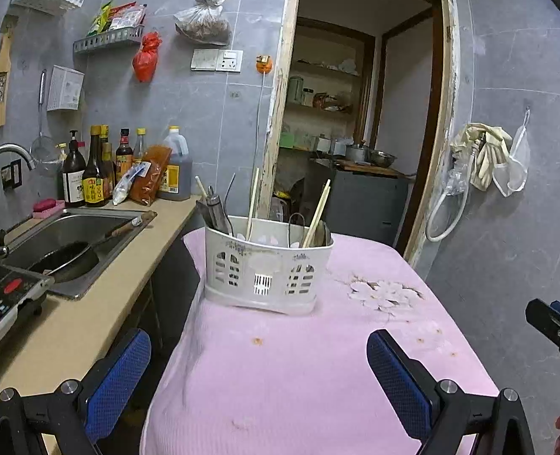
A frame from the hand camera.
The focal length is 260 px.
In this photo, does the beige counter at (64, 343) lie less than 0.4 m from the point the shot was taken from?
yes

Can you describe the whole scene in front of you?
I'm in a kitchen with grey tiled walls, facing a pale pink tabletop that holds a white container of utensils. On the left is a counter with a metal sink and a row of bottles, and a wood-framed opening at the back leads to another area with shelves and pots. Blue and black gripper parts show at the edges of my view.

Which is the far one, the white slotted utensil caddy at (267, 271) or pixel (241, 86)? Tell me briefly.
Pixel (241, 86) is further away.

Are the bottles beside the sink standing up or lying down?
Standing up

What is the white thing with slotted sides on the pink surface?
It is a plastic caddy holding kitchen utensils.

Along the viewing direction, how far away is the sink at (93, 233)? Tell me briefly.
Approximately 0.616 m.

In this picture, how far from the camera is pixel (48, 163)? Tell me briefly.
Around 0.578 m.

